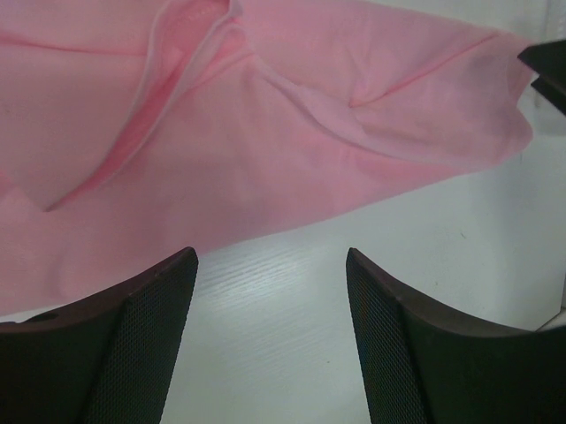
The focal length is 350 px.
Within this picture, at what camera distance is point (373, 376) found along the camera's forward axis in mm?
102

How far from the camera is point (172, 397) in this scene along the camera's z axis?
0.250 meters

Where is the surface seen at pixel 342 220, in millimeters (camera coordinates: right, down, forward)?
(54, 5, 313)

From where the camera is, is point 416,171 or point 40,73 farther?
point 416,171

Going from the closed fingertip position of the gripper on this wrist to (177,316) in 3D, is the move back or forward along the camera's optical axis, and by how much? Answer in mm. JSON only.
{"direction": "back", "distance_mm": 26}

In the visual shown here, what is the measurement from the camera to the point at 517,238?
51.9cm

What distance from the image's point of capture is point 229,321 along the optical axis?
266mm

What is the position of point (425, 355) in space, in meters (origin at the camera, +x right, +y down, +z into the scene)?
(0.027, 0.027, 0.065)

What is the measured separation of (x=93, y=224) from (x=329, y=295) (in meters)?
0.205

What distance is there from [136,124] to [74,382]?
17.2 cm

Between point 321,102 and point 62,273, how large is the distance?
0.215m

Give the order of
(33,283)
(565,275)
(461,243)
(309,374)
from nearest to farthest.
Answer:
(33,283) < (309,374) < (461,243) < (565,275)

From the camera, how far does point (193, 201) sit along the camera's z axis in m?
0.233

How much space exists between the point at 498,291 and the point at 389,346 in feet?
1.723

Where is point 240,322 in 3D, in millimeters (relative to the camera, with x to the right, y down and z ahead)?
(-34, 84, 271)

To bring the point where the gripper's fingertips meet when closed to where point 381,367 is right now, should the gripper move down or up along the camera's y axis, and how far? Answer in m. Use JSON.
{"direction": "down", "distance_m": 0.025}

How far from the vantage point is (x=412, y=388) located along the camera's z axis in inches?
2.82

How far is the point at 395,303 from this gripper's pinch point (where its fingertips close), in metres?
0.071

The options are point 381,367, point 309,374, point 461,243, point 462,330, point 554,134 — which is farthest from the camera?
point 554,134

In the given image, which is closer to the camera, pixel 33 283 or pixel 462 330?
pixel 462 330

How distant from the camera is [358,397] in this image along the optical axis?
0.371m

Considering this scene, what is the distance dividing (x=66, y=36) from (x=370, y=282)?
0.646 feet

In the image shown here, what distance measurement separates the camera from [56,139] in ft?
0.612

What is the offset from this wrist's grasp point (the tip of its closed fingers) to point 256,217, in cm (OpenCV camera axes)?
(-1.4, -1.5, 11.3)

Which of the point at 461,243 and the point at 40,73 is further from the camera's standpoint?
the point at 461,243

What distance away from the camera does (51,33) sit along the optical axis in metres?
0.178
